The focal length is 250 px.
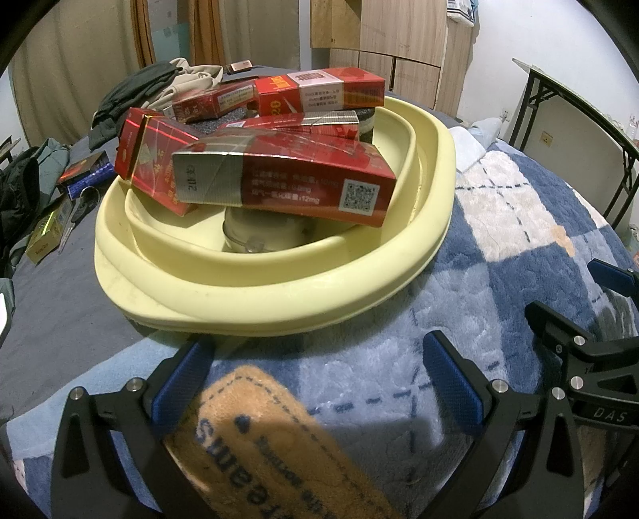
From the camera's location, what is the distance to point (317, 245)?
9.6 cm

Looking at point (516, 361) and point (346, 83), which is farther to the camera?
point (346, 83)

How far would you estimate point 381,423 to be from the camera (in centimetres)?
7.9

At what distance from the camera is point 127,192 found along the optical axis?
13.6cm

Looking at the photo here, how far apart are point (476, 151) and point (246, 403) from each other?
0.261m

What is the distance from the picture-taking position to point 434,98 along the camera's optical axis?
121.1 cm

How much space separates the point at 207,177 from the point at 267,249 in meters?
0.039

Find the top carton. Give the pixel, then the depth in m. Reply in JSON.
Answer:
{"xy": [320, 94], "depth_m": 0.128}

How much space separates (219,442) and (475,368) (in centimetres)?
10.3

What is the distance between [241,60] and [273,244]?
191.5 cm

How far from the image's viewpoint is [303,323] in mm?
79

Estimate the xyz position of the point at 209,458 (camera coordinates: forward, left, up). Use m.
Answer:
(0.066, 0.044, -0.080)

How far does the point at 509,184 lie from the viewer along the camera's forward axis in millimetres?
161

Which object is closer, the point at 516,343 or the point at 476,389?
the point at 476,389

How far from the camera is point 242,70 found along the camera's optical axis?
436mm

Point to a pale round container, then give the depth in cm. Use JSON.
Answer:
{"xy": [260, 236], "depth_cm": 10.0}

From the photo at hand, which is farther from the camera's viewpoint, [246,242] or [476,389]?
[246,242]

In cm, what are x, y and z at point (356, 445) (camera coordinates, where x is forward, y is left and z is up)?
(7.3, -1.4, -7.1)

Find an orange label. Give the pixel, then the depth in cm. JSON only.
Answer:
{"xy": [272, 448], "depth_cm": 7.2}

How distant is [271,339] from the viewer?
0.101m
